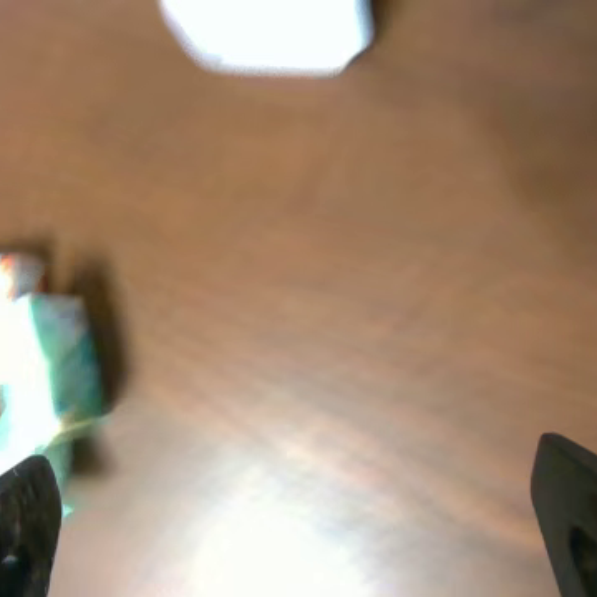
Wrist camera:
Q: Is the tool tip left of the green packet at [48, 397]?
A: no
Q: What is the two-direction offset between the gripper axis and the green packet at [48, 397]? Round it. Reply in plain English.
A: To center the green packet at [48, 397] on the tool axis, the gripper moves 13 centimeters left and 10 centimeters down.
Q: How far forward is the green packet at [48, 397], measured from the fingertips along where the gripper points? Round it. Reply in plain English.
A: The forward offset of the green packet at [48, 397] from the gripper's fingertips along the tool axis is 16 centimeters.
